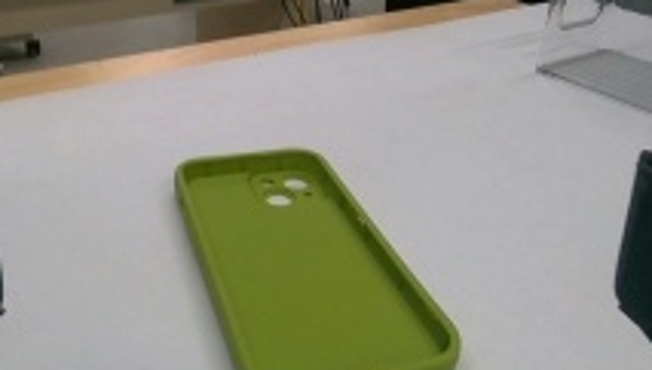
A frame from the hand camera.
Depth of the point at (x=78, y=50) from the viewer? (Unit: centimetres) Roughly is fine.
The point at (x=78, y=50) sits about 204cm away.
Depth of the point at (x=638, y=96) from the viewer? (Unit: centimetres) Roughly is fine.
The point at (x=638, y=96) sits about 46cm away.
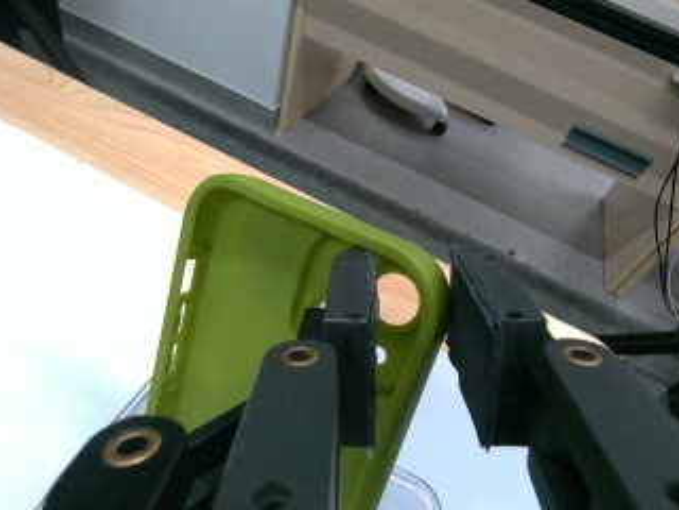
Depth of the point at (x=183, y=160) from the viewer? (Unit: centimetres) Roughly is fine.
The point at (x=183, y=160) sits about 37cm away.
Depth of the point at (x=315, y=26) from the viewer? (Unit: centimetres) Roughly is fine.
The point at (x=315, y=26) sits about 129cm away.
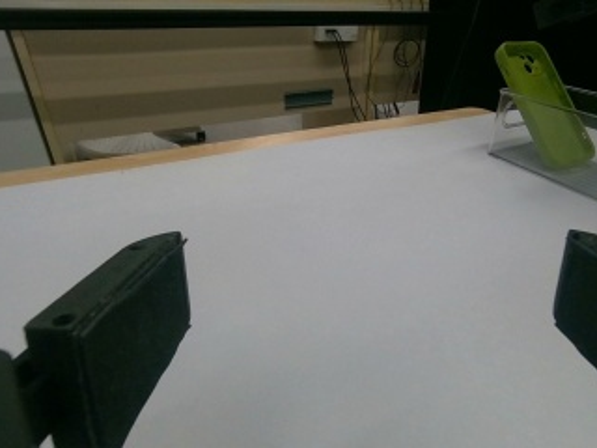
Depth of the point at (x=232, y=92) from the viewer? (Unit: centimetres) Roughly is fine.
The point at (x=232, y=92) sits about 148cm away.
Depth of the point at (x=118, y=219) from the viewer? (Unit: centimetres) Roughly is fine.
The point at (x=118, y=219) sits about 33cm away.
